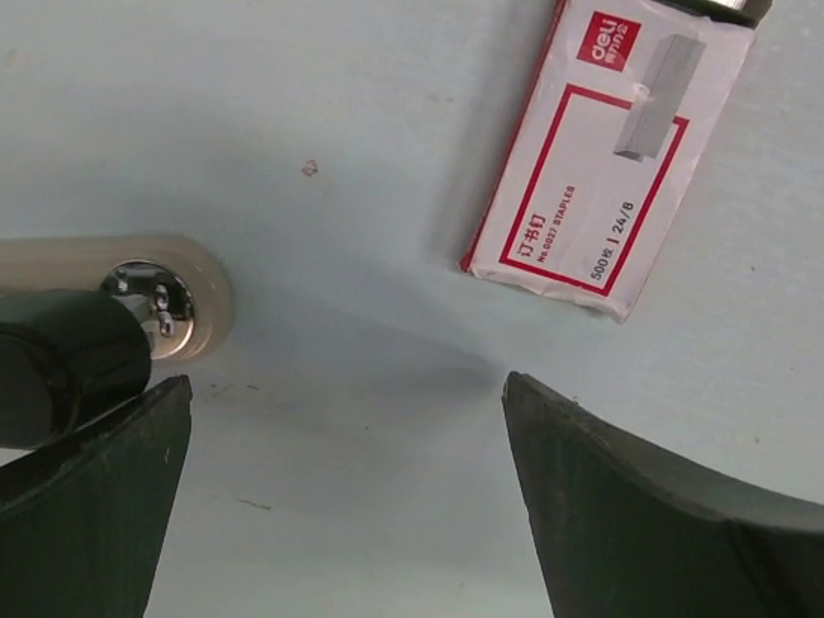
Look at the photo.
To grasp the red-and-white labelled box at pixel (x=637, y=74), the gripper must open about 3.7 centimetres.
From the lens, the red-and-white labelled box at pixel (x=637, y=74) is about 11.5 centimetres away.
